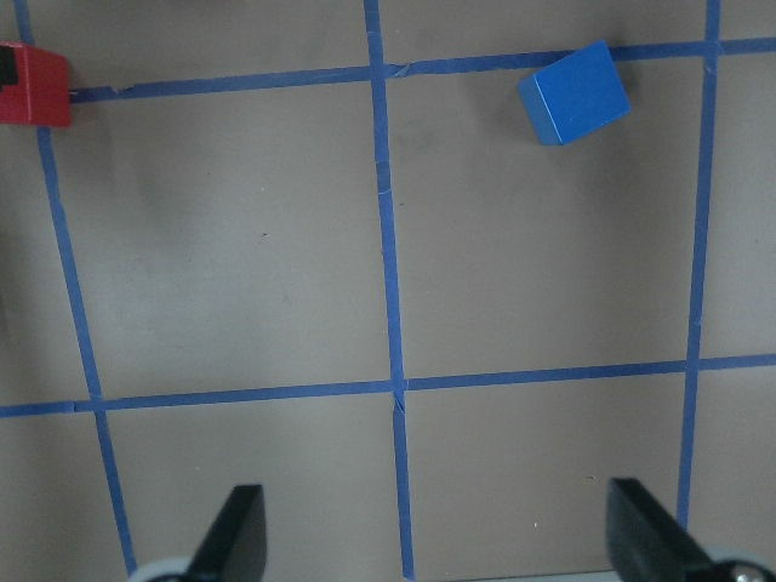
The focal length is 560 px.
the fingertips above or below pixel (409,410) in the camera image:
below
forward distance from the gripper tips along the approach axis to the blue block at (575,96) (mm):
214
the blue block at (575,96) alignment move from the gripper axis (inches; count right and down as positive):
+4.1, -6.2
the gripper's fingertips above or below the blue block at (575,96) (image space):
below
